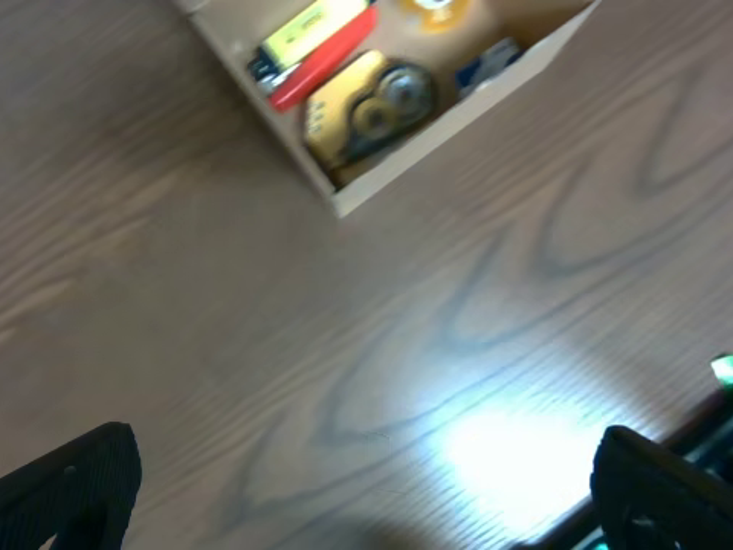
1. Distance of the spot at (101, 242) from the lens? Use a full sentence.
In camera coordinates, the spot at (101, 242) has a depth of 38.0 centimeters.
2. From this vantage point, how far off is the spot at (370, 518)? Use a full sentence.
The camera is separated from the spot at (370, 518) by 37.6 centimeters.
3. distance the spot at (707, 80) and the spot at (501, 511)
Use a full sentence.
The straight-line distance between the spot at (707, 80) and the spot at (501, 511) is 36.2 centimeters.
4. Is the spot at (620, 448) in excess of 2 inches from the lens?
yes
